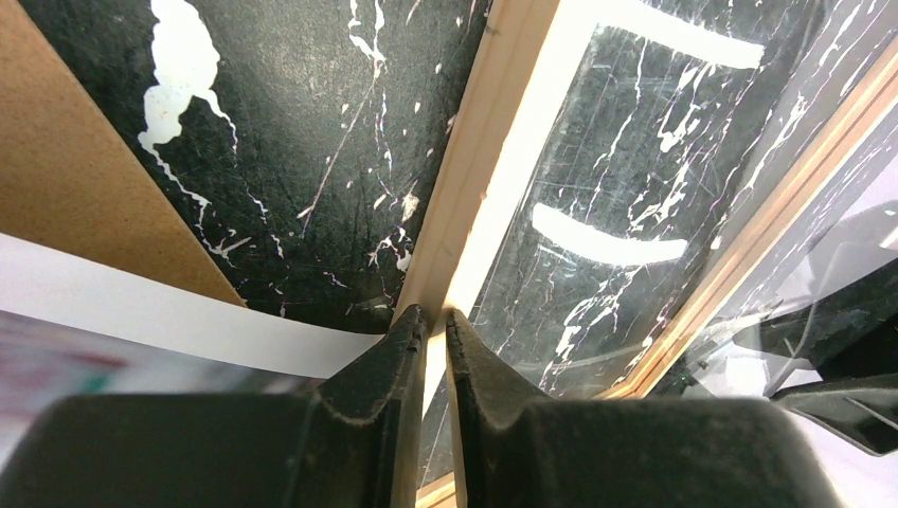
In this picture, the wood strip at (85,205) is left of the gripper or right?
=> Left.
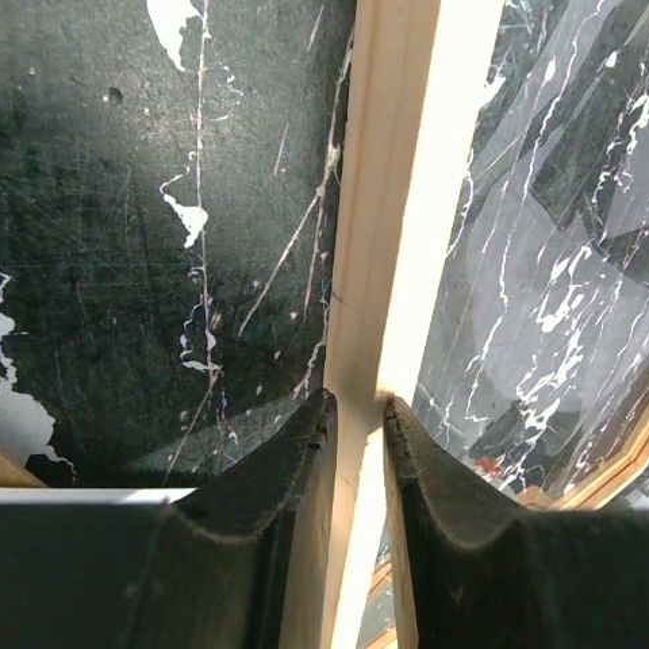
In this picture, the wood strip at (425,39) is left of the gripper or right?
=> Right.
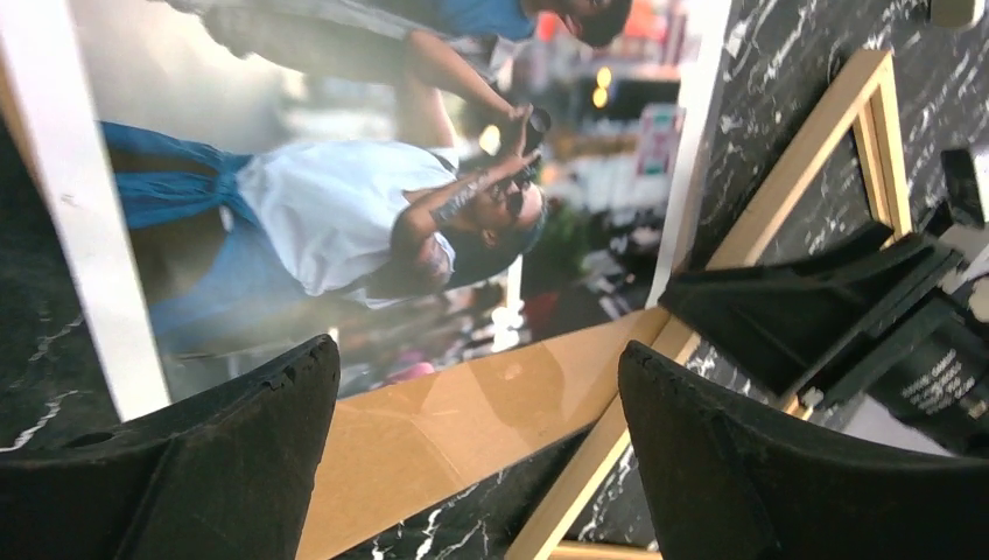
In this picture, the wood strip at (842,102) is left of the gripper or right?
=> Right.
